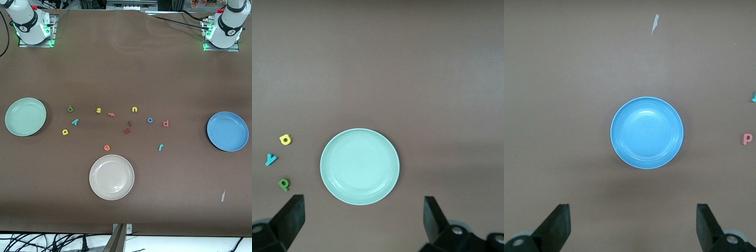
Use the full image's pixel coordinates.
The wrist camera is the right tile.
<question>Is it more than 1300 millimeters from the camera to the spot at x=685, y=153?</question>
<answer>no</answer>
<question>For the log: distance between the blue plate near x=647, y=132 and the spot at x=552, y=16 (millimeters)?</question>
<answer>398 millimeters</answer>
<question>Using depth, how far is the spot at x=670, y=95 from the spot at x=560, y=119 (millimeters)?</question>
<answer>313 millimeters</answer>
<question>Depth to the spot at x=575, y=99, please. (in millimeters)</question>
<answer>603 millimeters</answer>
